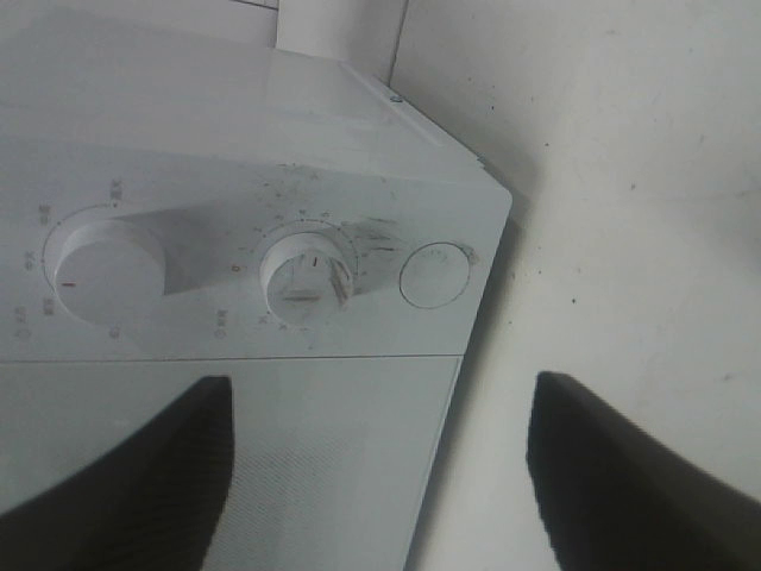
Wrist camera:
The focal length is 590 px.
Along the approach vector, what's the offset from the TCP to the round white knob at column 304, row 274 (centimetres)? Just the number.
12.0

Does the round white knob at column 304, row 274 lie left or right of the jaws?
left

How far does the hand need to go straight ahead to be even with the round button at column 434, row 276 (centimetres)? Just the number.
15.3

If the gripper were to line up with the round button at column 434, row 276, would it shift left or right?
right

